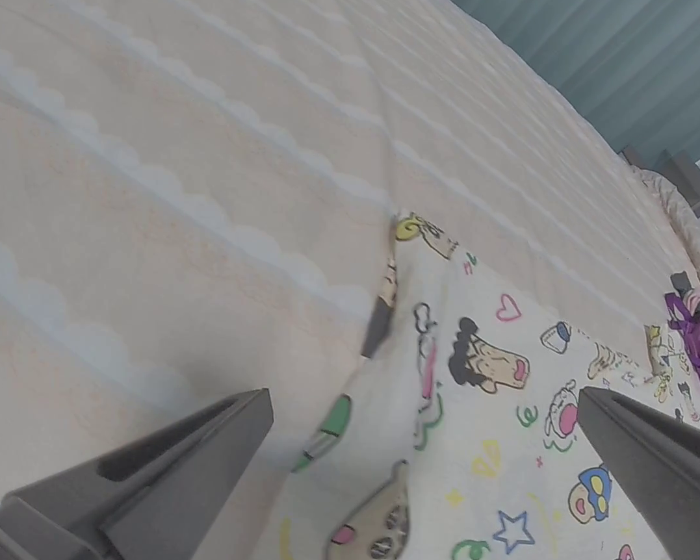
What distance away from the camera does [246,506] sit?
11.4 cm

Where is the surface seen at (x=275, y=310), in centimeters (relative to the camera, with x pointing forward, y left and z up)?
(15.6, 3.4, -1.4)

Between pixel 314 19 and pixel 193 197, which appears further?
pixel 314 19

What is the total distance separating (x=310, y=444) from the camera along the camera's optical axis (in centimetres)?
13.4

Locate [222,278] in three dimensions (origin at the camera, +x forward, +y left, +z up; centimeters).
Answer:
(15.2, 5.7, 0.0)

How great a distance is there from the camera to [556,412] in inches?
7.89

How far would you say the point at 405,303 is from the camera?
163mm

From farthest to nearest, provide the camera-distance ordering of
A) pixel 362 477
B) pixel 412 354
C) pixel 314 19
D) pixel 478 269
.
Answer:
pixel 314 19
pixel 478 269
pixel 412 354
pixel 362 477

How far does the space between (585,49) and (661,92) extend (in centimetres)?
44.8

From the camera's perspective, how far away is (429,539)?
0.127 meters

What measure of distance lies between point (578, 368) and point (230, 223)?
0.265 meters

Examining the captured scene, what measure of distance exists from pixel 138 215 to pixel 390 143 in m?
0.190

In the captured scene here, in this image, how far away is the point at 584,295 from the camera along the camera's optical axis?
0.986ft

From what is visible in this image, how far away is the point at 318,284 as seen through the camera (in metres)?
0.172

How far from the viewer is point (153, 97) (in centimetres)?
17.3

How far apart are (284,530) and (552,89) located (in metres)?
1.175

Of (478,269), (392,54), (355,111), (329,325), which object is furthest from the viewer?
(392,54)

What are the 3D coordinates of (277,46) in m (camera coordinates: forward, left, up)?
(0.249, 0.071, 0.195)

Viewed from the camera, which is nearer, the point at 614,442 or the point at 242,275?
the point at 614,442

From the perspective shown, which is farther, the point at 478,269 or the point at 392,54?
the point at 392,54

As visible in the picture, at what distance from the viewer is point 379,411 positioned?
0.136m

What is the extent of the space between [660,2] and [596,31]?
1.008 feet

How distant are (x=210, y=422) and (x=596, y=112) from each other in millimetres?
1716
